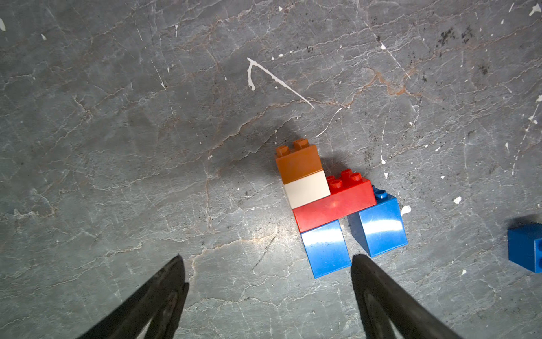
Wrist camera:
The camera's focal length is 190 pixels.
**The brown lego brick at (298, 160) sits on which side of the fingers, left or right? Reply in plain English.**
The brown lego brick at (298, 160) lies to the gripper's right.

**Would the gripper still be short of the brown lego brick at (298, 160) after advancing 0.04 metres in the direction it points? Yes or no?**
yes

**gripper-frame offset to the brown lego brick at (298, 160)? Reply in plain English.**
The hand-frame displacement from the fingertips to the brown lego brick at (298, 160) is 0.020 metres to the right, 0.027 metres up and 0.063 metres forward.

